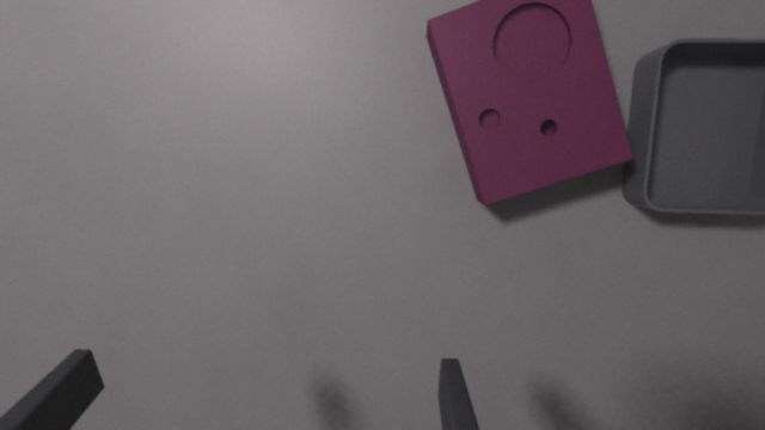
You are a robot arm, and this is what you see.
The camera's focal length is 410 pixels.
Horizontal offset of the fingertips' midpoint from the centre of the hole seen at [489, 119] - 113 mm
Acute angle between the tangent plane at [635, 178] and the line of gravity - 0 degrees
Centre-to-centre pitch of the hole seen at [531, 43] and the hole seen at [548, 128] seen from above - 38 mm
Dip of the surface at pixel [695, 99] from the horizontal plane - 0 degrees
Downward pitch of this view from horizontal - 81 degrees
